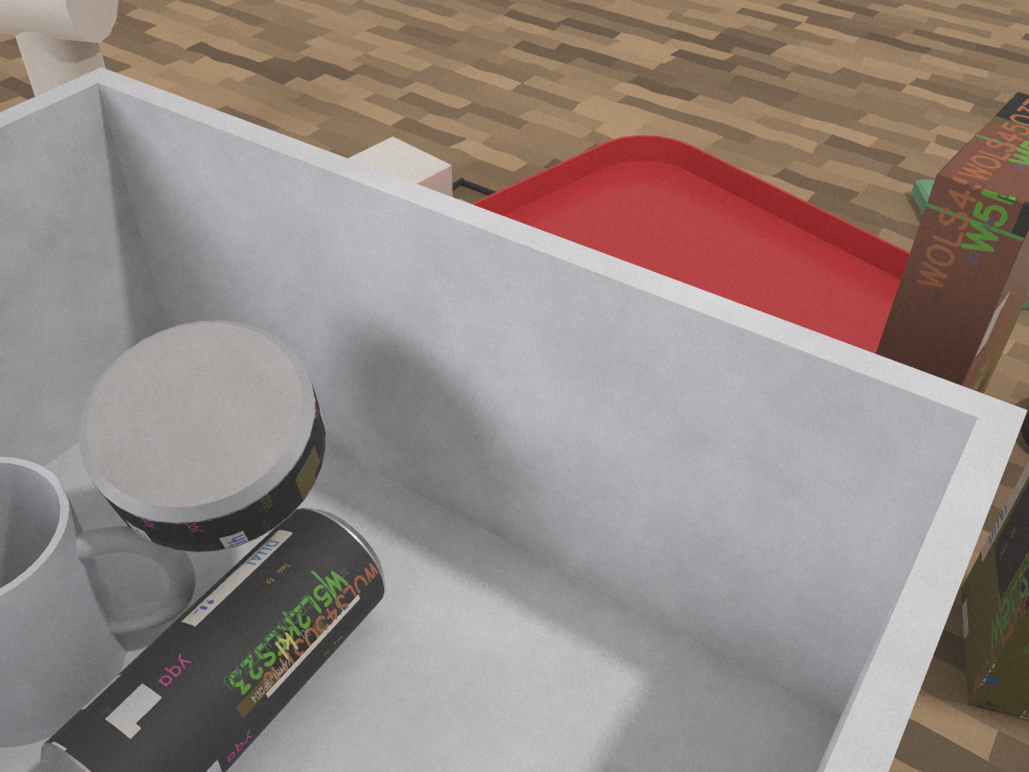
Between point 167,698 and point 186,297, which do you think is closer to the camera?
point 167,698

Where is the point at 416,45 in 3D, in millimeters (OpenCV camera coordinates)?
(-86, -298, 873)

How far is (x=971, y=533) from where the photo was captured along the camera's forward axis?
256 mm

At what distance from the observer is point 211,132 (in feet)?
1.352

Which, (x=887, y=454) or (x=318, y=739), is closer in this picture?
(x=887, y=454)

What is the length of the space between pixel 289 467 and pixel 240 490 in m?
0.019

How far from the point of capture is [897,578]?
342 millimetres

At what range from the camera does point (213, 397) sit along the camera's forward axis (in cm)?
36.5

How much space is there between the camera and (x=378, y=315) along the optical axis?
0.420 m

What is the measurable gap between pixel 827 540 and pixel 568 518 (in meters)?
0.116

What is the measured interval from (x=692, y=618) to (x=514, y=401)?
4.71 inches

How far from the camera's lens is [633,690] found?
408 mm

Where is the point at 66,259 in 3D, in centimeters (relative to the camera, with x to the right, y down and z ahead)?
(-20.6, -5.8, 45.8)

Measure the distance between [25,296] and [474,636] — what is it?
25.1 cm

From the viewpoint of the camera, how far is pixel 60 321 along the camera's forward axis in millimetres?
468

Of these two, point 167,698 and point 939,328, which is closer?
point 167,698

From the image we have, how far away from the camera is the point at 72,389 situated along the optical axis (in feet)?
1.609
